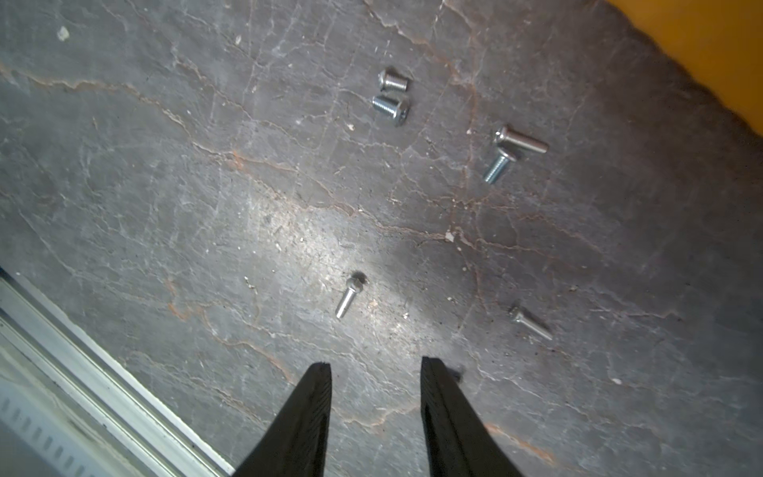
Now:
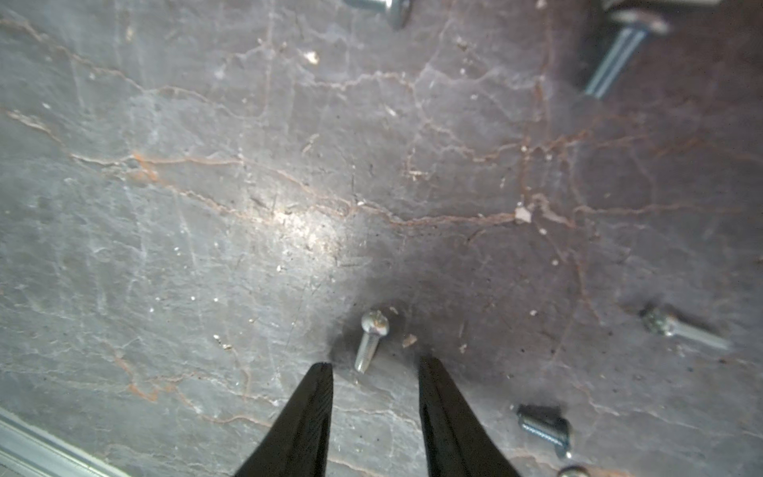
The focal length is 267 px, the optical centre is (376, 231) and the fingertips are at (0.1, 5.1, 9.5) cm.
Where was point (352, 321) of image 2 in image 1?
[339, 283]
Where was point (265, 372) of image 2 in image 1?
[272, 310]
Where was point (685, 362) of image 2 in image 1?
[533, 348]
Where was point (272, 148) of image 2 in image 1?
[316, 168]
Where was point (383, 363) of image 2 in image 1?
[353, 316]
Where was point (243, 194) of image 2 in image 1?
[292, 189]
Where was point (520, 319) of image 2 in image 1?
[441, 301]
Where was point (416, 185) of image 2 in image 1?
[394, 207]
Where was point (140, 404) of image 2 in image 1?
[171, 320]
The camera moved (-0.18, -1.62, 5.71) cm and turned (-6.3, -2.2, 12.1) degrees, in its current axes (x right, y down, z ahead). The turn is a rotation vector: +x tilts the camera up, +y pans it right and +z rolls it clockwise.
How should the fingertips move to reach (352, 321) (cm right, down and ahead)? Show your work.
Match in image 1: (339, 283)
Lens distortion: small
With the camera's turn undone = (339, 283) rotated by (6.3, 2.2, -12.1) degrees = (358, 258)
Shift in y = 258 - 321 = -63 px
Pixels from centre = 258 - 231 = 27 px
Depth = (focal length × move down - pixels from centre × move ahead) / shift = (267 × (-1.62) - 27 × 5.71) / (-63) = (-432.54 - 154.17) / (-63) = -586.71 / (-63) = 9.3 cm
Right of the camera ≈ -0.8 cm
Down from the camera ≈ 2.9 cm
From the fingertips = (right, down, depth) - fingertips = (-0.8, 2.9, 9.3) - (0.1, 5.1, 9.5) = (-0.9, -2.2, -0.2) cm
Between the fingers? no
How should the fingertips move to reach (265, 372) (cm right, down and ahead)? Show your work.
Match in image 1: (272, 310)
Lens distortion: small
With the camera's turn undone = (272, 310) rotated by (6.3, 2.2, -12.1) degrees = (301, 296)
Shift in y = 296 - 372 = -76 px
Pixels from centre = 296 - 231 = 65 px
Depth = (focal length × move down - pixels from centre × move ahead) / shift = (267 × (-1.62) - 65 × 5.71) / (-76) = (-432.54 - 371.15) / (-76) = -803.69 / (-76) = 10.6 cm
Right of the camera ≈ -4.4 cm
Down from the camera ≈ 5.2 cm
From the fingertips = (right, down, depth) - fingertips = (-4.4, 5.2, 10.6) - (0.1, 5.1, 9.5) = (-4.5, 0.1, 1.1) cm
Between the fingers? maybe
